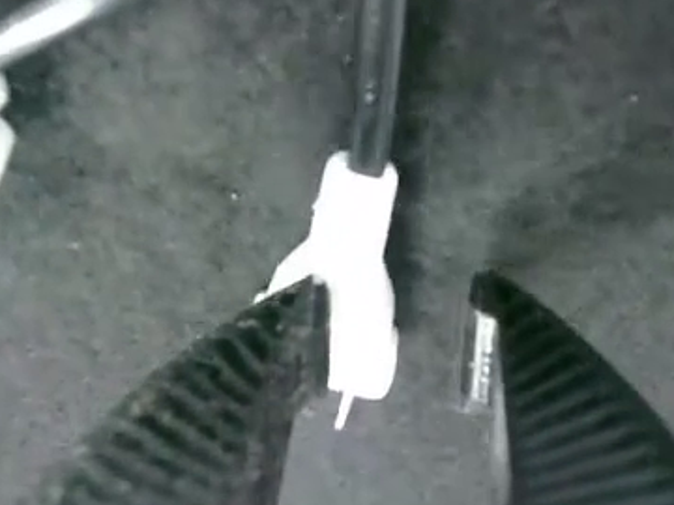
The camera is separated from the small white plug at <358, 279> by 119 millimetres.
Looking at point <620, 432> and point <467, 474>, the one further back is point <467, 474>.
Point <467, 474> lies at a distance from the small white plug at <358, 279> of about 74 millimetres.
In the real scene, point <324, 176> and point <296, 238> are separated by 14 millimetres, point to point.
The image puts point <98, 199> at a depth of 122 millimetres.
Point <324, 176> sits 116 millimetres from the camera.
